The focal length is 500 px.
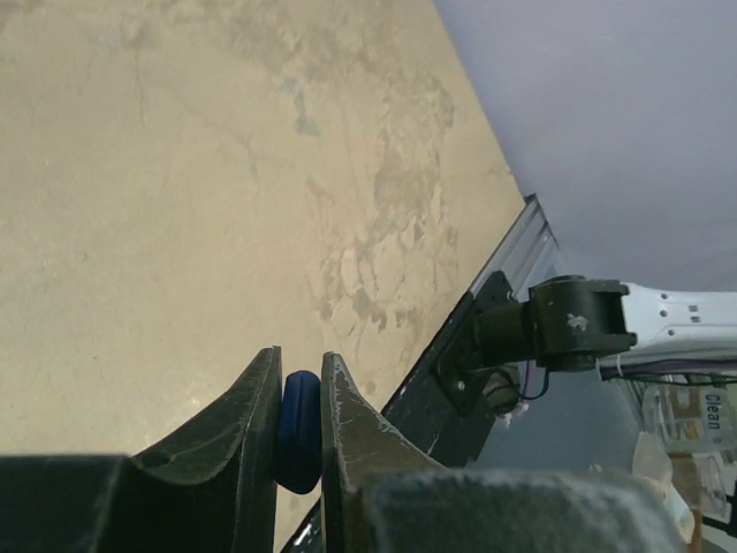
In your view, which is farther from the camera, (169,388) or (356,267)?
(356,267)

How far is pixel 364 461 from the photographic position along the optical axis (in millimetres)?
72

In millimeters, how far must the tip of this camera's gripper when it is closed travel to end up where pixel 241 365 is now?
213

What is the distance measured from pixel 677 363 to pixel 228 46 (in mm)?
634

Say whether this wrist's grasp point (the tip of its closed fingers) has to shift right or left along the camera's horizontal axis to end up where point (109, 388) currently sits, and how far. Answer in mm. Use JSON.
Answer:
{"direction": "left", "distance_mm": 131}

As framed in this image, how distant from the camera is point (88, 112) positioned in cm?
29.9

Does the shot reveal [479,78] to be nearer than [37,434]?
No

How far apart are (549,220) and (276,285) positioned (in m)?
0.539

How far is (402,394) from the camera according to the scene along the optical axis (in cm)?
46.0

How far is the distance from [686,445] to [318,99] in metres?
0.854

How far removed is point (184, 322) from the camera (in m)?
0.319

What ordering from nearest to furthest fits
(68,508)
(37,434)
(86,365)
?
(68,508), (37,434), (86,365)

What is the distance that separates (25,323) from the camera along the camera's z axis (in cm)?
25.1

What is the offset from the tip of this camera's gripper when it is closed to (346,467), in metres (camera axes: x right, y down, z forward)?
(0.017, 0.001, -0.078)

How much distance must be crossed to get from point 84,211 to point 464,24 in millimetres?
591

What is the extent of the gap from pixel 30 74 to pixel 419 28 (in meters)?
0.483

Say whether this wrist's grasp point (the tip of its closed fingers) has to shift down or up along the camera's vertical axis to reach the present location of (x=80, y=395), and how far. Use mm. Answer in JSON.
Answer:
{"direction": "down", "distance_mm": 41}

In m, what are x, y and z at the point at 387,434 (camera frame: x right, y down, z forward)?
(0.003, 0.027, 0.086)

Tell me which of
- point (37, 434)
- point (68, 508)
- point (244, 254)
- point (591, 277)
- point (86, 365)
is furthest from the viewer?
point (591, 277)

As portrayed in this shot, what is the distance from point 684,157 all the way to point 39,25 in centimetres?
69.8

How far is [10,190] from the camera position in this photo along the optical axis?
0.258 meters

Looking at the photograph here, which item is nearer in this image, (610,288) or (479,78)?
(610,288)

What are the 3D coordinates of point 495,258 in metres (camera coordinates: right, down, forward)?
(0.161, -0.023, 0.649)

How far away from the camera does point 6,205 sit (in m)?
0.254

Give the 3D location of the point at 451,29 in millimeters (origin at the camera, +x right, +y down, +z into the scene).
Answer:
(115, -344, 700)

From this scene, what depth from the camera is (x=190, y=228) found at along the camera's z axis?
1.104ft

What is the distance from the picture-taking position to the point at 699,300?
1.583 ft
